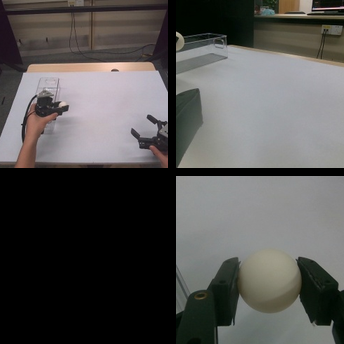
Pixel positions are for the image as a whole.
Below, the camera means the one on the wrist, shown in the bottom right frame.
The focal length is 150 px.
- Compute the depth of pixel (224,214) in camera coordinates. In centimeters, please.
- About 25.4 centimeters.
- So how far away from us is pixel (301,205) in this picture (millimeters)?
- About 330 millimeters.
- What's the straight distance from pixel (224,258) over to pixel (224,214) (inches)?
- About 3.5 inches.
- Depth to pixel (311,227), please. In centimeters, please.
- About 29.6 centimeters.
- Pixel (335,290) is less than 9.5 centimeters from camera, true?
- Yes.
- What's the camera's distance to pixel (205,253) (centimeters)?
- About 20.2 centimeters.
